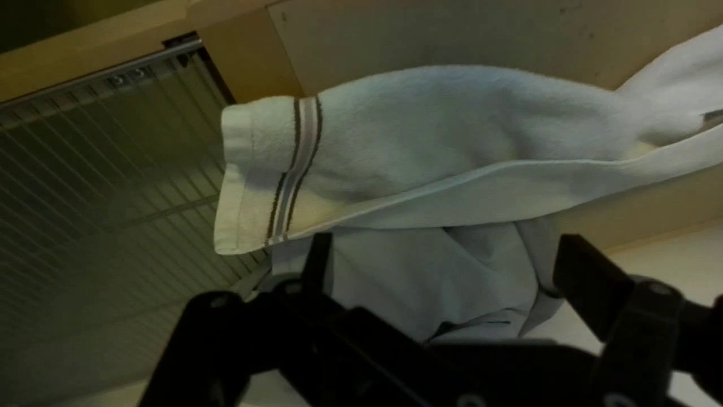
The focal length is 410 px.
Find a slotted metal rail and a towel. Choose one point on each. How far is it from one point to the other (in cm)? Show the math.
Slotted metal rail: pixel (111, 148), depth: about 30.6 cm
Towel: pixel (430, 146), depth: about 30.9 cm
Gap in the image plane: about 23.6 cm
Depth gap = 30.9 - 30.6 = 0.3 cm
Straight-line distance = sqrt(gap in the image plane^2 + depth gap^2) = sqrt(23.6^2 + 0.3^2) = 23.6 cm
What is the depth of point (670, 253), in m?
0.55
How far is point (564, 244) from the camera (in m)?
0.15
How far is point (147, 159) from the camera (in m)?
0.32
